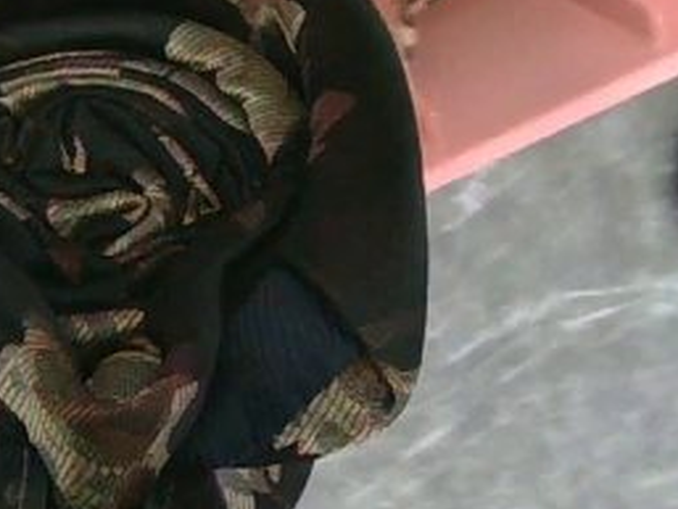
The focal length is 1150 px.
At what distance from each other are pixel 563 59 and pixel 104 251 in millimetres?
174

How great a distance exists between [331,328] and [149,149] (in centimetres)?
3.3

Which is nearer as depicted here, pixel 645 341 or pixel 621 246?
pixel 621 246

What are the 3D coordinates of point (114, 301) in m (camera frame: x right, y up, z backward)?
(-0.026, -0.005, -0.127)

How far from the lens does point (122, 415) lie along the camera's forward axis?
11.5 centimetres

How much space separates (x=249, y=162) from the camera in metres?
0.141

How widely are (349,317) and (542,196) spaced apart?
283mm

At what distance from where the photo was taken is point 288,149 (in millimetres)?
140

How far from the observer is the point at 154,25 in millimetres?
147

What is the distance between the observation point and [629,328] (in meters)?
0.453

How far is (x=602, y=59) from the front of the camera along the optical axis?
28.0cm

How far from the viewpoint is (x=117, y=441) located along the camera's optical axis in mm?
113

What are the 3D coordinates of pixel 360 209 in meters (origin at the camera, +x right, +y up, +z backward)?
(0.002, 0.005, -0.133)

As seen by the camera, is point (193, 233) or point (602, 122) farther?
point (602, 122)

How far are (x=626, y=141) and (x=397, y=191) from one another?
288 mm

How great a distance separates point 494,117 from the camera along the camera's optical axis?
27.2 cm

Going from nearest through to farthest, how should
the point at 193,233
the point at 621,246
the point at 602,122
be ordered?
the point at 193,233 → the point at 602,122 → the point at 621,246

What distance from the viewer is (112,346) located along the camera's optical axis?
0.401 ft

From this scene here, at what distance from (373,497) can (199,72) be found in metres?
0.315

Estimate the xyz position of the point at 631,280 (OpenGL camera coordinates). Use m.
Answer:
(0.105, -0.010, -0.442)

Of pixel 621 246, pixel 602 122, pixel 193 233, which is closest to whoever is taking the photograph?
pixel 193 233

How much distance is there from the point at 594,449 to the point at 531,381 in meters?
0.058
